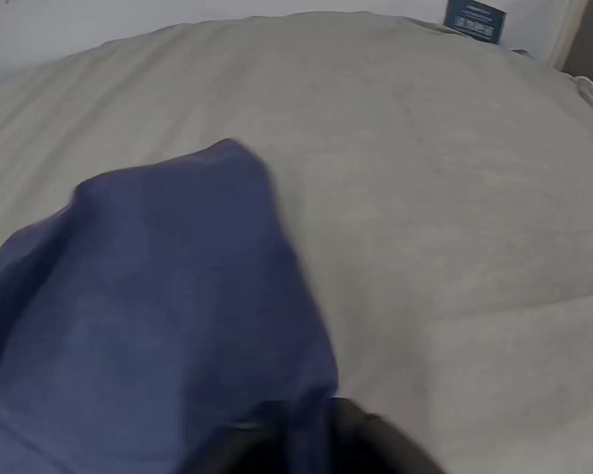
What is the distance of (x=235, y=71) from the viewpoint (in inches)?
11.72

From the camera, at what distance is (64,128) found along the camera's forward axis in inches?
9.53

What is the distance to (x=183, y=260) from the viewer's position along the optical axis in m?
0.139

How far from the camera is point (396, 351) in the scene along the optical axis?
4.48 inches

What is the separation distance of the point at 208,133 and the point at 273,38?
287 millimetres

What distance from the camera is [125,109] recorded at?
0.253 m

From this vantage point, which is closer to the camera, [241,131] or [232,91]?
[241,131]

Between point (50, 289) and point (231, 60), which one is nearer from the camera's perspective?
point (50, 289)

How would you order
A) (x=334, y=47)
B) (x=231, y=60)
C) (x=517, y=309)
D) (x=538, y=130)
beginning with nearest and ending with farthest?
1. (x=517, y=309)
2. (x=538, y=130)
3. (x=231, y=60)
4. (x=334, y=47)

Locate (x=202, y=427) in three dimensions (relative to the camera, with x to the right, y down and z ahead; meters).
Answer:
(-0.038, 0.073, 0.099)

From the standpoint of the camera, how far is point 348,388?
0.107 m

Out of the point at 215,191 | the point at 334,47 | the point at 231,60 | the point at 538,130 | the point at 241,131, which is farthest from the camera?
the point at 334,47

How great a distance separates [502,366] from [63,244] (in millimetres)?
245

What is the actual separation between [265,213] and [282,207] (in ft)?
0.035

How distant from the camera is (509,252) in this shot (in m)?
0.146

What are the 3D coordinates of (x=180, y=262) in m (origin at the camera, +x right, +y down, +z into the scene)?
(-0.056, 0.011, 0.139)

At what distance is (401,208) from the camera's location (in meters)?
0.164

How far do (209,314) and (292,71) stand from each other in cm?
27.1

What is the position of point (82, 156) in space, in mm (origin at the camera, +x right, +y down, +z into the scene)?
(-173, -71, 204)

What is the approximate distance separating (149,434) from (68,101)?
39.5cm

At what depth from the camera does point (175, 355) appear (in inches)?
4.49

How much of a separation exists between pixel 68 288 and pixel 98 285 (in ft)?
0.072

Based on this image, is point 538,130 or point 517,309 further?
point 538,130
